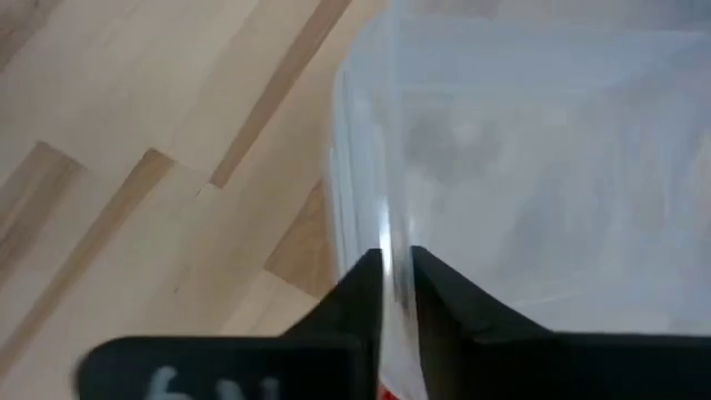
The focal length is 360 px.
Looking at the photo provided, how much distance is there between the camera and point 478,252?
9.62 inches

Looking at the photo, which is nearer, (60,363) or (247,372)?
(247,372)

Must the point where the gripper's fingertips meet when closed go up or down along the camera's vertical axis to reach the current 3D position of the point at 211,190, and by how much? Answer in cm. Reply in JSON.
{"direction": "up", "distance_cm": 2.5}

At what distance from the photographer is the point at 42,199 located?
0.188 metres

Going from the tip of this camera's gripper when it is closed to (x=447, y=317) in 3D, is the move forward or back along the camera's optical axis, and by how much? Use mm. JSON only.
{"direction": "back", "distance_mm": 40}

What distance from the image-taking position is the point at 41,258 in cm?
18.6

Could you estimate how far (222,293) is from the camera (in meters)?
0.211

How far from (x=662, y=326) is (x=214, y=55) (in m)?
0.399

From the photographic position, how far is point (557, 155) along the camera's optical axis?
258 millimetres

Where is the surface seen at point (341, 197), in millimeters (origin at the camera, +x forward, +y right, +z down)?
(235, -8, -3)

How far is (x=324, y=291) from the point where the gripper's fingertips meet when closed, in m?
0.129

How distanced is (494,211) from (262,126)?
0.165 m

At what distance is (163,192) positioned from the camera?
20.5cm

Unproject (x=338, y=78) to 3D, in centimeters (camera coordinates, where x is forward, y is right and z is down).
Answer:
(24.2, -1.1, -8.3)

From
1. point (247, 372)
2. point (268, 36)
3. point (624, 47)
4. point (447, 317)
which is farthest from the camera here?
point (624, 47)

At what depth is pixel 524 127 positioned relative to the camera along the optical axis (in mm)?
250

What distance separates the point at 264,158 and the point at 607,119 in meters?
0.252

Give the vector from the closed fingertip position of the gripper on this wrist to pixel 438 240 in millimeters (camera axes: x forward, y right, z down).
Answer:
(129, 45, 7)

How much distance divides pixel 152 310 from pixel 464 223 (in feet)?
0.647

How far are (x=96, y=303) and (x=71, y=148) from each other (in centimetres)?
8.6

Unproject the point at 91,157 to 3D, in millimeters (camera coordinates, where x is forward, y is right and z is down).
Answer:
(196, -145, -25)

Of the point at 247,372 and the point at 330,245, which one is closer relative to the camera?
the point at 247,372

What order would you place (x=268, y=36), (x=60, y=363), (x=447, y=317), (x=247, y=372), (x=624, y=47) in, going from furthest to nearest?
(x=624, y=47) → (x=268, y=36) → (x=60, y=363) → (x=447, y=317) → (x=247, y=372)

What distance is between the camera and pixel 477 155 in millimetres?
242

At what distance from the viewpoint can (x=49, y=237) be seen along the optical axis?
188 millimetres

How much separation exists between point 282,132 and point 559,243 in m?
0.212
